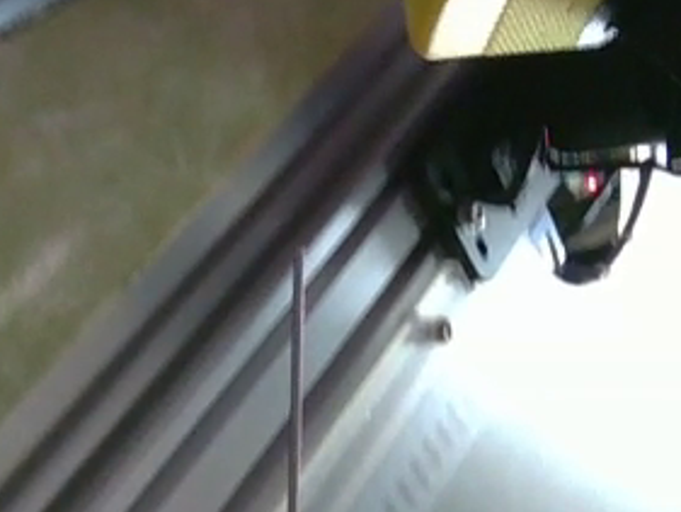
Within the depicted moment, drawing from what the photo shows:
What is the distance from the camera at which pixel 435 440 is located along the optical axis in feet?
1.326

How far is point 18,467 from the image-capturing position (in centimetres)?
26.6

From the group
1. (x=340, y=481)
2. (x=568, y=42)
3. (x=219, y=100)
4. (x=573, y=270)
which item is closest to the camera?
(x=568, y=42)

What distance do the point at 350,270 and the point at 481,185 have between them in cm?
8.0

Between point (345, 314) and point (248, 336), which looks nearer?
point (248, 336)

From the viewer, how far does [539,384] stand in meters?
0.464

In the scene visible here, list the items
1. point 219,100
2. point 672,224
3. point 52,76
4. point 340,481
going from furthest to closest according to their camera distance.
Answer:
point 672,224 > point 340,481 > point 219,100 > point 52,76

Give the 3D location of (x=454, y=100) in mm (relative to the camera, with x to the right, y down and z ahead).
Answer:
(48, -65, 412)

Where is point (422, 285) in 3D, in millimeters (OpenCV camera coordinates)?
(34, 12, 401)

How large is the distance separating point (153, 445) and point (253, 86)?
0.127 metres

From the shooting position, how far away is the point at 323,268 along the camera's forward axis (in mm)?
360

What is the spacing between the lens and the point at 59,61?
0.911 feet

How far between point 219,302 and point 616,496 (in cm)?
29.4

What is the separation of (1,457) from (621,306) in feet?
1.190

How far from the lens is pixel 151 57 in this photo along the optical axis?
0.302 metres

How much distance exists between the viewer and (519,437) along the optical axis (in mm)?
451

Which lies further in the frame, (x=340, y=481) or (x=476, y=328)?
(x=476, y=328)

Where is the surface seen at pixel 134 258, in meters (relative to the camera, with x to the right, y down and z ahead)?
(-0.065, 0.001, 0.296)

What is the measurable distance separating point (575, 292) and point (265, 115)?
0.221 metres

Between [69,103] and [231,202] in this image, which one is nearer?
[69,103]

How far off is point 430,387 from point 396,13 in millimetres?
154

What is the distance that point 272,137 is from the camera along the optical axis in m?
0.340

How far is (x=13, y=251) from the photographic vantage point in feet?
0.869
